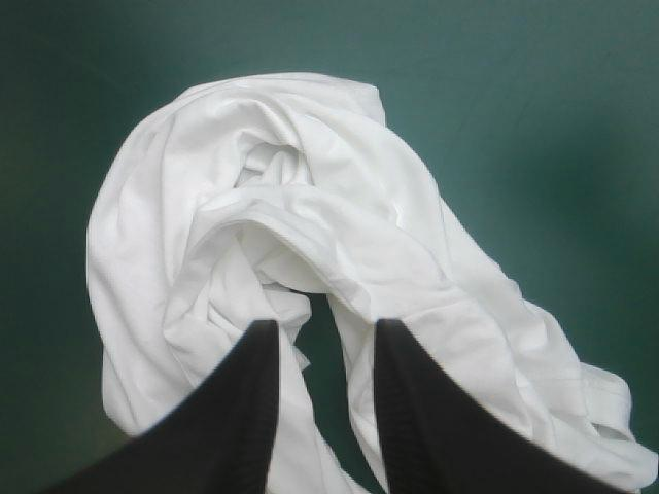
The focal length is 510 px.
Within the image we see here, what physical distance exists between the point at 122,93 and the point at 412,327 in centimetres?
23.2

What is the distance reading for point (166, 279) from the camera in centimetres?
30.0

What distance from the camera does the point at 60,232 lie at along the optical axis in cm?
32.4

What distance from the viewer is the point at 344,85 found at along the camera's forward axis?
0.324m

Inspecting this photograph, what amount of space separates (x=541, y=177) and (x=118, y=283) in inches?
10.37

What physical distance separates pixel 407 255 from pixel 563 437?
5.14 inches

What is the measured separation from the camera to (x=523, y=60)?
32.7cm

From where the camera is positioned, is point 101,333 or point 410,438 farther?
point 101,333

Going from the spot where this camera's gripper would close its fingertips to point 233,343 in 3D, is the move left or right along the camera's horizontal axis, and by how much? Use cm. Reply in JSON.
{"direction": "left", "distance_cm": 5.2}

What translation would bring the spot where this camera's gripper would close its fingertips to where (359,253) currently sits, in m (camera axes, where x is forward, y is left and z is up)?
(0.158, -0.017, 0.014)

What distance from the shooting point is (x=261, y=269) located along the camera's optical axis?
291 millimetres

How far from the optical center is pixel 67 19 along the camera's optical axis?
33.4cm

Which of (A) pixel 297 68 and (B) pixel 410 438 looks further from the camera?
(A) pixel 297 68

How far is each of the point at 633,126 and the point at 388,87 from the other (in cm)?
15.5

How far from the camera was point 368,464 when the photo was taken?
0.308 m

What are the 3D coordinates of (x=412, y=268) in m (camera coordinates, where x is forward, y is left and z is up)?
(0.275, -0.047, -0.025)

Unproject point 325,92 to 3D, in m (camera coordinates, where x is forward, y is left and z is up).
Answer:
(0.317, 0.000, 0.081)

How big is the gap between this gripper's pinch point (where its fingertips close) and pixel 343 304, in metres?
0.165

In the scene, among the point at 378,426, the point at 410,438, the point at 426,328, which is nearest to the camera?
the point at 410,438

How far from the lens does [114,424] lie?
0.314 m

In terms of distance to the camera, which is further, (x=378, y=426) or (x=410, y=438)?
(x=378, y=426)

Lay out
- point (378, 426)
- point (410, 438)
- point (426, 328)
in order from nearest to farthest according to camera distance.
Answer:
point (410, 438) → point (378, 426) → point (426, 328)

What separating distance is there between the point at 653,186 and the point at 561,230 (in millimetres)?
63

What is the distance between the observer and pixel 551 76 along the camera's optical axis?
0.326 m

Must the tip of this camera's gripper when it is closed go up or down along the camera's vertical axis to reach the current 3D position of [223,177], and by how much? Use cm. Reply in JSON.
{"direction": "up", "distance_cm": 5.8}

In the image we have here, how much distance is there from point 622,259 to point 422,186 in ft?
0.431

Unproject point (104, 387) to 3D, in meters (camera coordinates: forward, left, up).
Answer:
(0.311, 0.134, -0.101)
